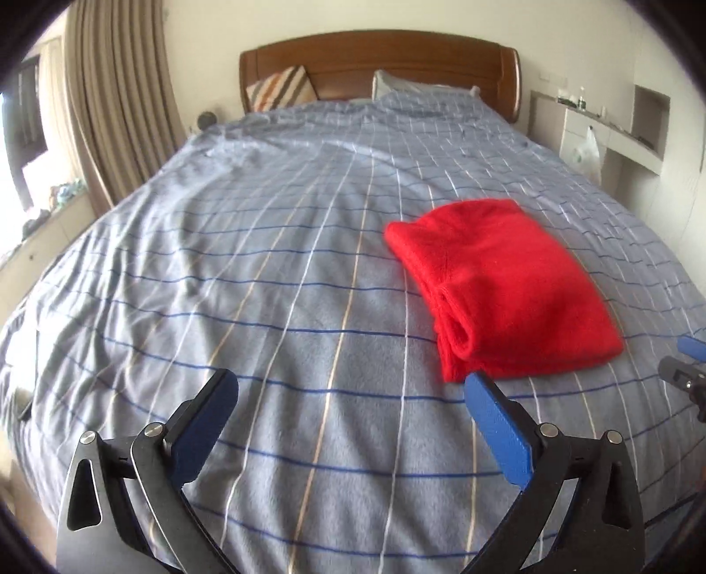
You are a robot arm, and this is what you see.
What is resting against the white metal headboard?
The headboard is not white metal but brown and wooden in appearance, and pillows are resting by it.
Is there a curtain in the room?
Yes, there is.
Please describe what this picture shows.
The picture shows a folded red garment lying on a bed with a grey-blue checked cover, with the jaws of a gripper visible in the foreground.
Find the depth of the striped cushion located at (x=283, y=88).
About 1286 mm.
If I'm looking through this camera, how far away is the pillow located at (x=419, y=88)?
About 1196 mm.
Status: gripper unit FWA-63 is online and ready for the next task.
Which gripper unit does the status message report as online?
The status message reports that gripper unit FWA-63 is online.
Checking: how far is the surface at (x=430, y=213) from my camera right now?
About 327 mm.
